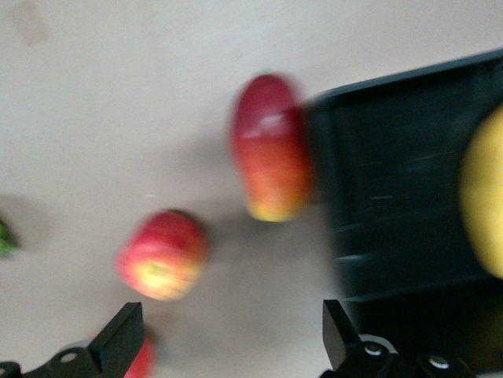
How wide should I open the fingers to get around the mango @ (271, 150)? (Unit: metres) 0.057 m
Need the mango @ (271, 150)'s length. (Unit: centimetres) 11.2 cm
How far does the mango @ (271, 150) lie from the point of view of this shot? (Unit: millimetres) 215 mm
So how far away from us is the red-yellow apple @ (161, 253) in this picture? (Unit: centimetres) 24.3 cm
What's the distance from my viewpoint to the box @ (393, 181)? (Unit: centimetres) 28.3 cm
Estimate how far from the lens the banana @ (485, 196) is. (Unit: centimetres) 26.9 cm
